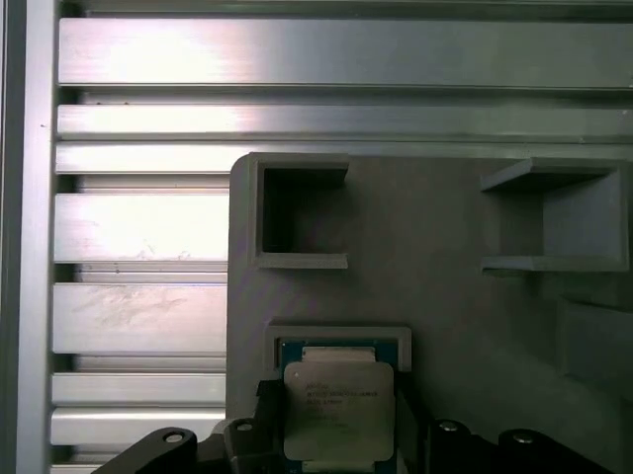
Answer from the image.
What is the Euclidean distance between the spot at pixel (46, 126) and the spot at pixel (361, 34), in m? Around 0.148 m.
Please tell me the depth of the spot at pixel (428, 366) as seen from the camera. I need it in m. Around 0.166 m.
depth from camera for the spot at pixel (361, 34)
I need it in m. Depth: 0.177 m.
Quick check: how far is the spot at pixel (327, 337) from the spot at pixel (428, 366), in m? Around 0.047 m, point to point.
Which of the spot at pixel (128, 418) and the spot at pixel (234, 434) is at the front, depth-wise? The spot at pixel (234, 434).
